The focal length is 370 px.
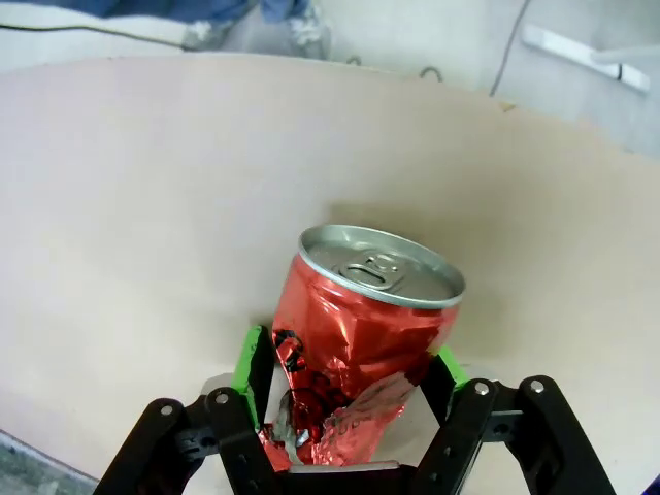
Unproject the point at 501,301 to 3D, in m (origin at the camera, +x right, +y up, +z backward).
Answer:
(0.070, -0.019, -0.143)

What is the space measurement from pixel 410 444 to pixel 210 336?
4.50 inches

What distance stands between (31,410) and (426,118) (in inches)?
12.56

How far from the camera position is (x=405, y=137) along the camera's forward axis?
0.406ft

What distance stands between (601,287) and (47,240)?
0.26 m

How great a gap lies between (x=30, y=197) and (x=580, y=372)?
0.934 ft

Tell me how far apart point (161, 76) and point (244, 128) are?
4.0cm

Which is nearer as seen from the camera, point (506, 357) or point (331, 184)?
point (331, 184)

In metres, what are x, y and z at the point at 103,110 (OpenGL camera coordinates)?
(-0.091, 0.058, -0.126)

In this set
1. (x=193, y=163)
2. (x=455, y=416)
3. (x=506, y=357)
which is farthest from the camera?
(x=506, y=357)

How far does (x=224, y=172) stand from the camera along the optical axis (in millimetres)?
132

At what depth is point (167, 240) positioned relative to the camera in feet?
0.47

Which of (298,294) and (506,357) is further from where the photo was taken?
(506,357)

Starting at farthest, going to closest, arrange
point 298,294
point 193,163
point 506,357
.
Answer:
point 506,357, point 193,163, point 298,294

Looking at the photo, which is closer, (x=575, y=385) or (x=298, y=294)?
(x=298, y=294)

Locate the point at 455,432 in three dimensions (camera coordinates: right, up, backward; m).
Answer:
(0.031, -0.044, -0.083)

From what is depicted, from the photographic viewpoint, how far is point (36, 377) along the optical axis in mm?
187

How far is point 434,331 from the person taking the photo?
0.11 meters

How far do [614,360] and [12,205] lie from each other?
0.32 m

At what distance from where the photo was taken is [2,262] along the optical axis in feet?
0.51

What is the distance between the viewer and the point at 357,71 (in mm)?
117

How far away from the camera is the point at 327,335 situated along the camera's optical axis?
10.6 centimetres

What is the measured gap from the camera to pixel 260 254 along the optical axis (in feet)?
0.47
